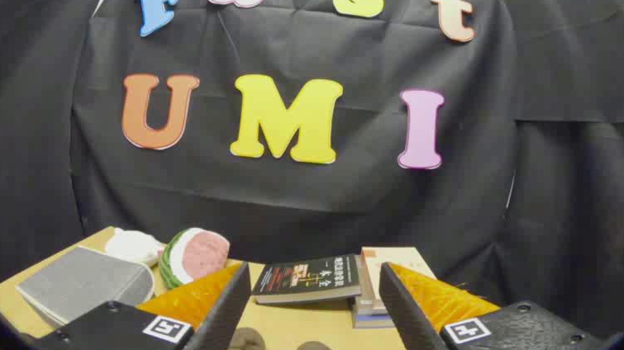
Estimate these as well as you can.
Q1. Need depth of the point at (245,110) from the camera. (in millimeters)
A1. 809 millimeters from the camera.

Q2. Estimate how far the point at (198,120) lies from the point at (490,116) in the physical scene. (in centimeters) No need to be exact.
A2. Best guess: 101 centimeters.

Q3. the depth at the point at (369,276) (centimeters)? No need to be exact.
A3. That's 55 centimeters.

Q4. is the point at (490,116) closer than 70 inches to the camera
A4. yes

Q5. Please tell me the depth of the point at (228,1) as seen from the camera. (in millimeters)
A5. About 720 millimeters.

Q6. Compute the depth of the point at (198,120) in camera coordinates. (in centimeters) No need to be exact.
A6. That's 82 centimeters.

